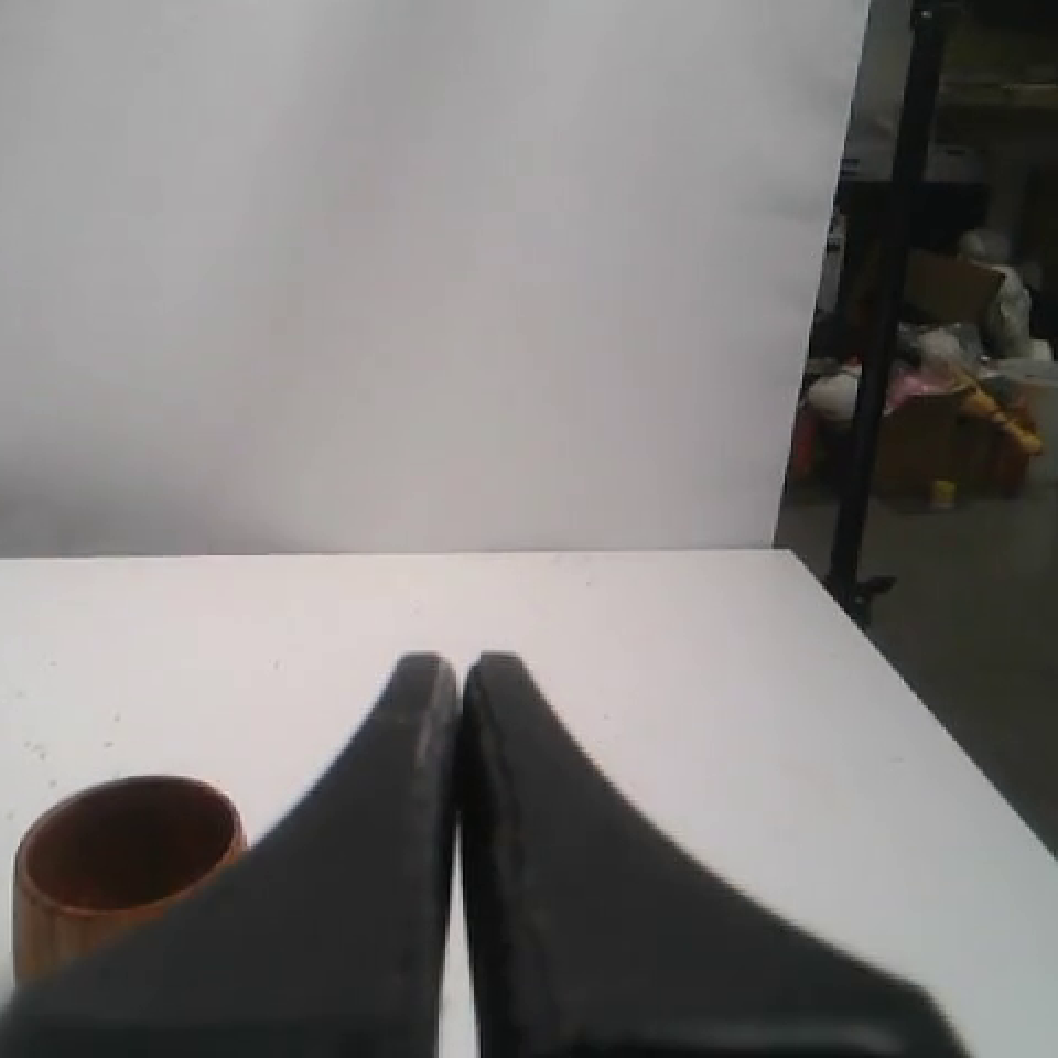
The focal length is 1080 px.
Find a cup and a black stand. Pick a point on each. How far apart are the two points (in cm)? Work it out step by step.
Cup: at (113, 869), depth ≈ 36.6 cm
Black stand: at (889, 307), depth ≈ 73.9 cm
Difference in the image plane ≈ 48.1 cm
Depth difference = 73.9 − 36.6 = 37.3 cm
Total distance = √(difference in the image plane² + depth difference²) = √(48.1² + 37.3²) = 60.9 cm
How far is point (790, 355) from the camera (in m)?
0.701
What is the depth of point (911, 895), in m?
0.431
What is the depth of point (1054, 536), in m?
2.682
